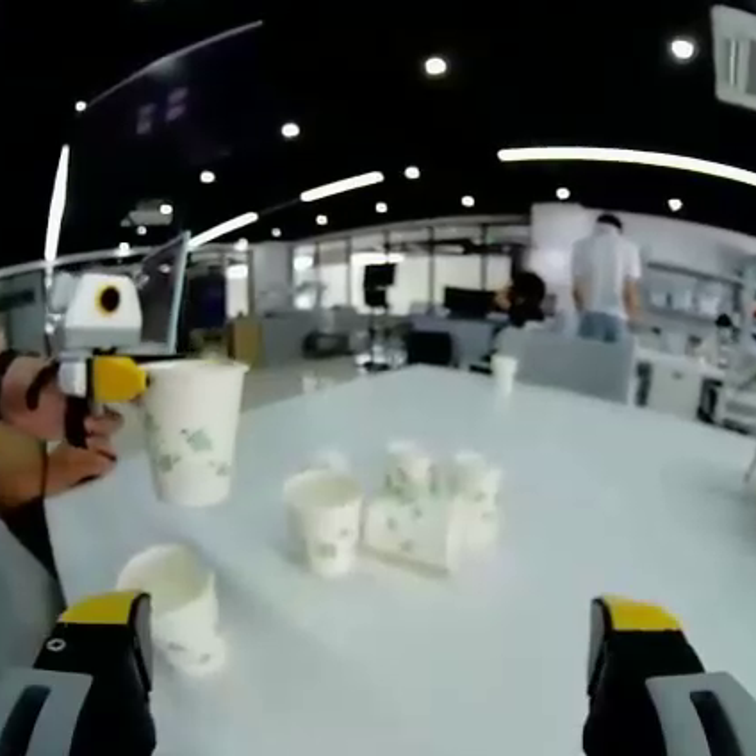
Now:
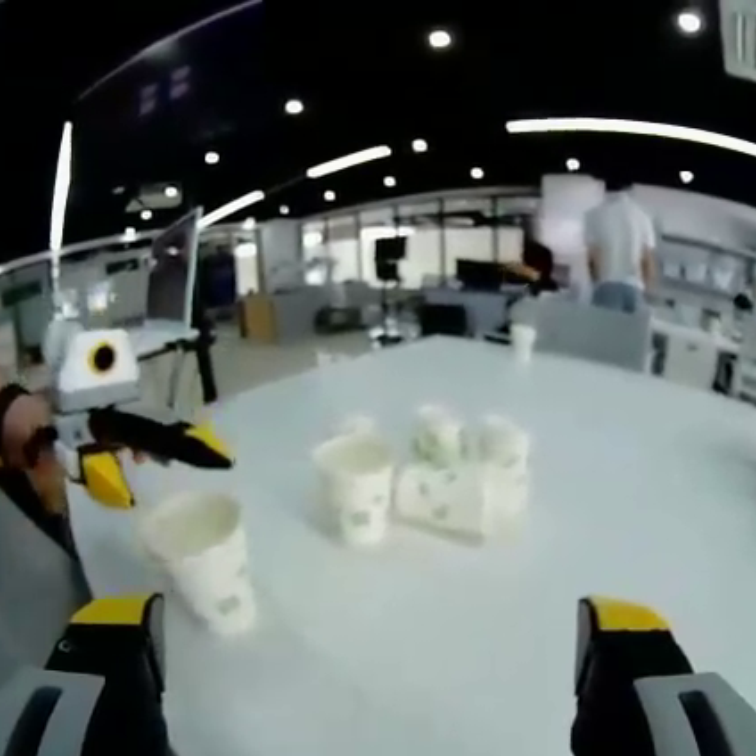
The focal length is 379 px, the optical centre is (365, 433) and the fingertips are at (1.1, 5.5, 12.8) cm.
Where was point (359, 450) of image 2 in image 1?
[328, 484]
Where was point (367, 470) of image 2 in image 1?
[335, 504]
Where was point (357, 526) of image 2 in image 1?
[324, 559]
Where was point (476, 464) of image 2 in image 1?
[445, 499]
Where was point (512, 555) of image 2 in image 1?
[480, 587]
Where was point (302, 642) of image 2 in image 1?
[264, 670]
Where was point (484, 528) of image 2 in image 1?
[449, 563]
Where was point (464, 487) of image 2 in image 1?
[431, 522]
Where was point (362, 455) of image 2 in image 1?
[331, 490]
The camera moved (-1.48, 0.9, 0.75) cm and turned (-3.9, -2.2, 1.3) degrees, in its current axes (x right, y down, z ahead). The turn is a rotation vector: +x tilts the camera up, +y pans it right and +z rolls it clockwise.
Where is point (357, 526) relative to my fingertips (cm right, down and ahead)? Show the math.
Same point in image 1: (324, 559)
Lens distortion: too large to triangulate
Estimated depth ~ 32.6 cm
Right of the camera ~ -0.7 cm
Down from the camera ~ 8.2 cm
From the fingertips = (right, down, depth) - fingertips = (-0.7, 8.2, 32.6) - (1.1, 5.5, 12.8) = (-1.8, 2.7, 19.8) cm
Between the fingers? no
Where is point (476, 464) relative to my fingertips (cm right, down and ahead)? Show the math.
Same point in image 1: (445, 499)
Lens distortion: too large to triangulate
Estimated depth ~ 34.2 cm
Right of the camera ~ 10.3 cm
Down from the camera ~ 2.9 cm
From the fingertips = (right, down, depth) - fingertips = (10.3, 2.9, 34.2) - (1.1, 5.5, 12.8) = (9.2, -2.6, 21.4) cm
Between the fingers? no
